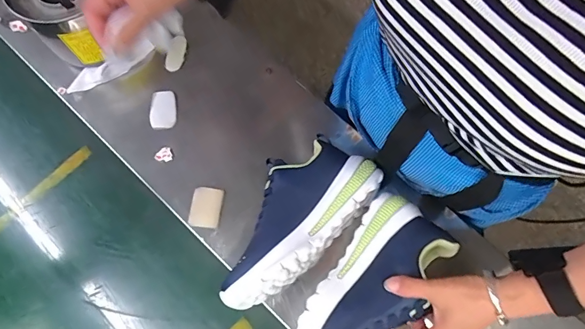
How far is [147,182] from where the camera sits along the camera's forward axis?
54.6 cm

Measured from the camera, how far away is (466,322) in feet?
1.251

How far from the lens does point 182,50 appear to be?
0.601 meters

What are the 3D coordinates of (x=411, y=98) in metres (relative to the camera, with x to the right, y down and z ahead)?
(0.123, -0.068, 0.405)

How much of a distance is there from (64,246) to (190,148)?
21.8 cm

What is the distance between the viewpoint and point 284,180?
49.2 cm

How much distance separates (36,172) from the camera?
22.96 inches

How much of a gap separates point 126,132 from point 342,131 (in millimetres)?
323

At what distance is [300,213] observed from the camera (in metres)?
0.470

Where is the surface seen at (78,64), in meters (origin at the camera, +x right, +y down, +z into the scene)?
(-0.326, -0.151, 0.593)

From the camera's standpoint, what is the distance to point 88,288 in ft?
1.738

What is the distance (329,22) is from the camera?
4.621 feet

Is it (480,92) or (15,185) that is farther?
(15,185)

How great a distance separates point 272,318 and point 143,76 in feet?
1.342

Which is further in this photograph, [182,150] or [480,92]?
[182,150]

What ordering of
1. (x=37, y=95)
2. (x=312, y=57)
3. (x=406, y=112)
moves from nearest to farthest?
(x=406, y=112)
(x=37, y=95)
(x=312, y=57)

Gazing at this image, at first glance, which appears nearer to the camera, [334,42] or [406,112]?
[406,112]

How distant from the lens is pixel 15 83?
2.042ft

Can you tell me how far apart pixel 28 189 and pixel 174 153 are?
223 mm

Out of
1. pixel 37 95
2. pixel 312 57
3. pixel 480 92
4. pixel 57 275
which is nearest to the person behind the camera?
pixel 480 92

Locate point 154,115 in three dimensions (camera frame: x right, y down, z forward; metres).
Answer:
(-0.205, -0.072, 0.578)

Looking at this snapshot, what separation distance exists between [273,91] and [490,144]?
0.362 metres

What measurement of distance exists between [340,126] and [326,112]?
3.3 cm
